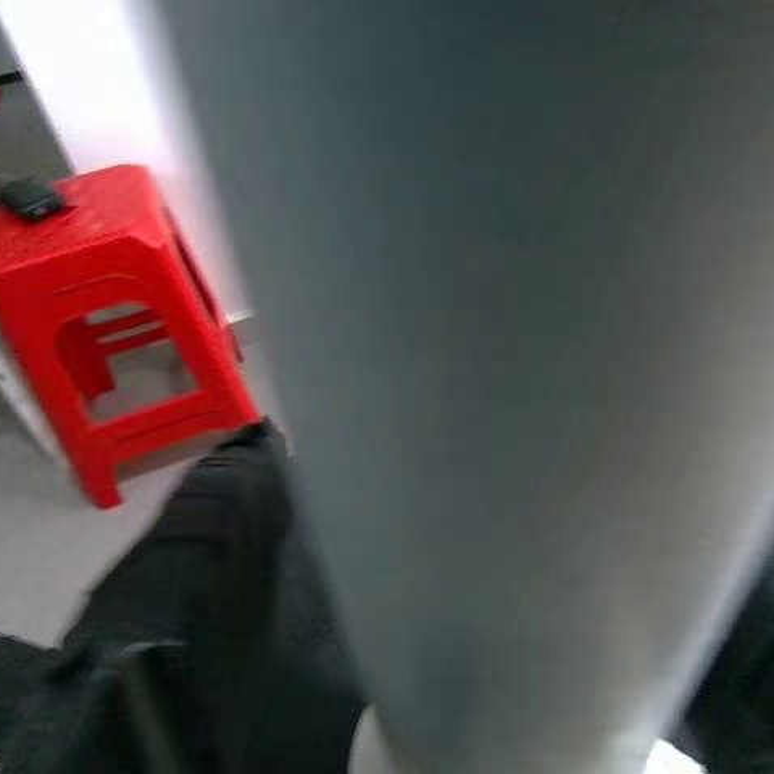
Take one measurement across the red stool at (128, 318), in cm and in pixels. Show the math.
Real size ≈ 25.9 cm
Opposite edges: (25, 372), (199, 282)
Apparent size = sqrt((199 - 25)^2 + (372 - 282)^2) = 196 px
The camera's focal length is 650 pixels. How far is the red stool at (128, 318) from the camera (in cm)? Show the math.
Depth = focal length * real size / apparent size = 650 * 25.9 / 196 = 85.9 cm
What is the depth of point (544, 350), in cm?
4.3
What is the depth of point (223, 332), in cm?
102.4
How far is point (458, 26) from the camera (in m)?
0.032
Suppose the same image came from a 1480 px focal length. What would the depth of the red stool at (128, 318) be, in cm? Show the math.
Depth = focal length * real size / apparent size = 1480 * 25.9 / 196 = 195.6 cm
